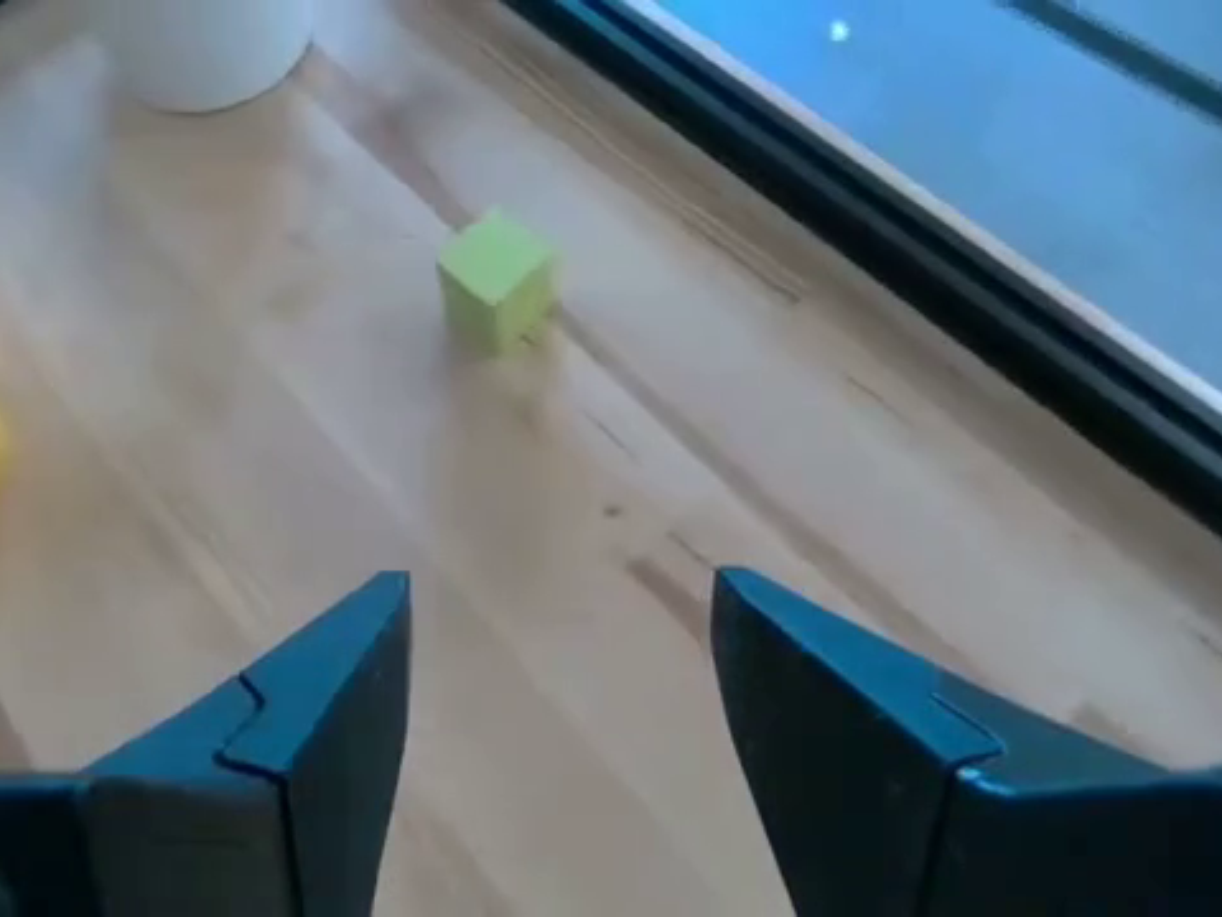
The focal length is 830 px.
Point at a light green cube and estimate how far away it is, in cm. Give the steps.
Location: (495, 266)
Endpoints: (453, 238), (540, 325)
Size in the image = √((540 − 453)² + (325 − 238)²) = 123 px
Physical size ≈ 4.3 cm
Depth = focal length × physical size / size in the image = 830 × 4.3 / 123 = 29.0 cm
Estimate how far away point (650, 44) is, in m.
0.339
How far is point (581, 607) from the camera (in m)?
0.260
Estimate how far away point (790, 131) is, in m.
0.307
